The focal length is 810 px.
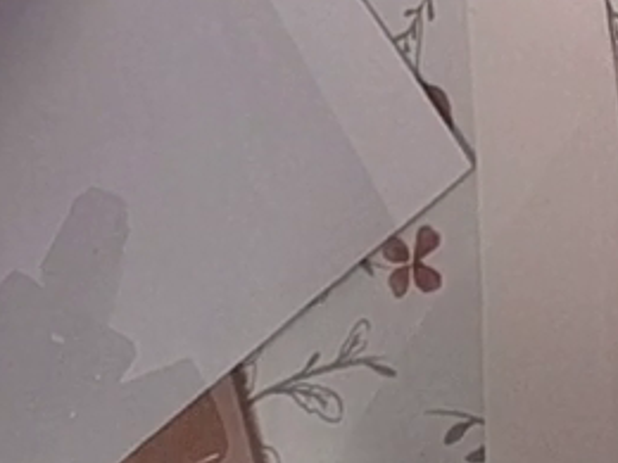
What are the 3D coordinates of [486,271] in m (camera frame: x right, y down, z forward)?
(0.027, 0.006, 0.123)

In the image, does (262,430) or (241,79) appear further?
(241,79)

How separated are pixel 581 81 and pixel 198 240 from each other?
0.084 metres

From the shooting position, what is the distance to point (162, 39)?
0.192m

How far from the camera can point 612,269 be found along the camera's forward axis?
0.109 m

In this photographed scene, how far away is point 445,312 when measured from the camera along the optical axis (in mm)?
126

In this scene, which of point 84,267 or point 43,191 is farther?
point 43,191

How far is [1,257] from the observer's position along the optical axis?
220 millimetres

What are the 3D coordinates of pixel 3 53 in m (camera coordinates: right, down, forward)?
(-0.101, -0.058, 0.251)

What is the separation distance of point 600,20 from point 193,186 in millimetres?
91

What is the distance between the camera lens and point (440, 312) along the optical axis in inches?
4.97

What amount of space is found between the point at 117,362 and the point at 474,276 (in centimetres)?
8.8

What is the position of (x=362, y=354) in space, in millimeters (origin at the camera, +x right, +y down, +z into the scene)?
(9, 21, 134)

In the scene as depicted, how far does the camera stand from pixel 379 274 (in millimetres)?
136

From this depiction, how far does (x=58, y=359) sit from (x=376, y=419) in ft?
0.313

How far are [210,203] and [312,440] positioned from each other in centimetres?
5.5

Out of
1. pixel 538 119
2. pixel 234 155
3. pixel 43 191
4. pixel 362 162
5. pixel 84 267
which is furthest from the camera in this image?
pixel 43 191

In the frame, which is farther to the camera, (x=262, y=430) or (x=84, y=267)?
(x=84, y=267)

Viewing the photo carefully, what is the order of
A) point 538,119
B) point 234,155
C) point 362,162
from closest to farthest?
point 538,119, point 362,162, point 234,155

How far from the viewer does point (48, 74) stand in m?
0.226

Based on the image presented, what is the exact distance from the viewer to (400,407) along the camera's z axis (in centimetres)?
12.7

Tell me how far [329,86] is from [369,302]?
4.3 cm

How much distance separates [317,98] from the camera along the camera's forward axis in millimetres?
154
